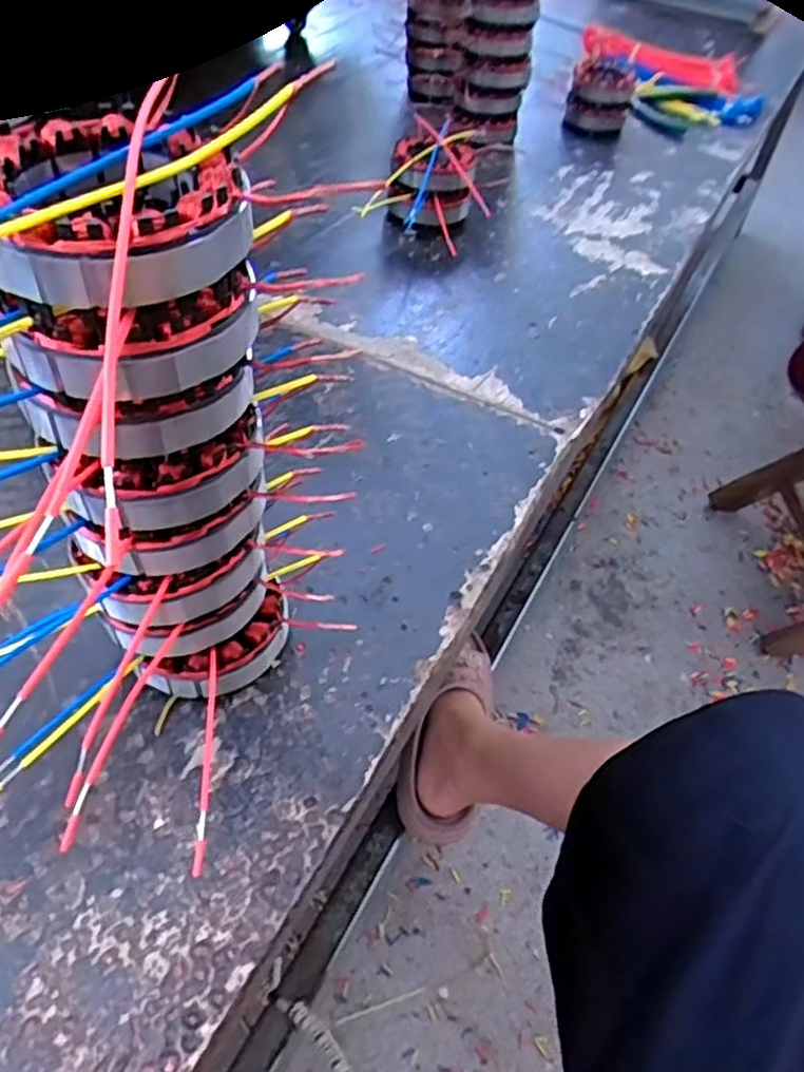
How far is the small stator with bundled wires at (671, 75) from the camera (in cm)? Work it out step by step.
Opposite edges: (578, 64), (763, 107)
Actual size ≈ 28.5 cm
Size in pixels = sqrt((763 - 578)^2 + (107 - 64)^2) = 190 px
Focal length ≈ 740 px
Depth = focal length * actual size / size in pixels = 740 * 28.5 / 190 = 111.0 cm
